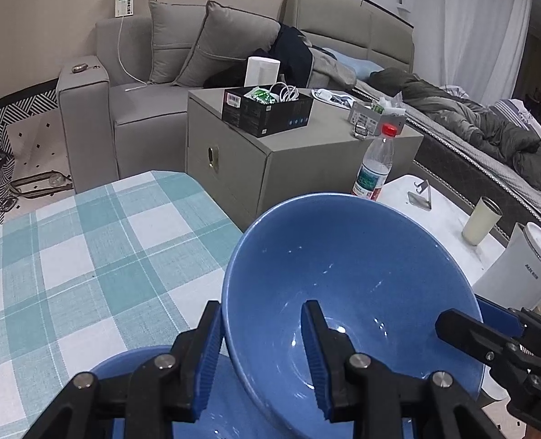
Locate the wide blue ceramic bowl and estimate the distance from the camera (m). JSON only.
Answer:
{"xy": [349, 298], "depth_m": 0.196}

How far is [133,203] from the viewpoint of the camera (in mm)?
407

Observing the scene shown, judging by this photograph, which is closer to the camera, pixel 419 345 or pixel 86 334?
pixel 419 345

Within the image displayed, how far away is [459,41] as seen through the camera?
1.951m

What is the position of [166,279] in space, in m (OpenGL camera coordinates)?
(-0.127, -0.072, -0.317)

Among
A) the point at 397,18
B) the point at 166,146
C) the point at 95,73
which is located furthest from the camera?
the point at 397,18

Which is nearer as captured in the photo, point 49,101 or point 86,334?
point 86,334

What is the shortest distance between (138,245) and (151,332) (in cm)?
13.1

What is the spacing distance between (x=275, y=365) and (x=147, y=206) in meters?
0.346

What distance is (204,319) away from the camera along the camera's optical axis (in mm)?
102

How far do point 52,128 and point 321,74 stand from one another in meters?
1.530

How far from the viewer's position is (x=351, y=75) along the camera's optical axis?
1311mm

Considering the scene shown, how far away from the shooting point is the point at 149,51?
3.883ft

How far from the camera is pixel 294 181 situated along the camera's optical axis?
24.00 inches

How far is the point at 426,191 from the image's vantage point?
0.757 m

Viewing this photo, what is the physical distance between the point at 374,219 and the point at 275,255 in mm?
79

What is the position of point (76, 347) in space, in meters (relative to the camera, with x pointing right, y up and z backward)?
(-0.208, -0.134, -0.222)

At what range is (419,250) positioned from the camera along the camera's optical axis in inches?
7.22
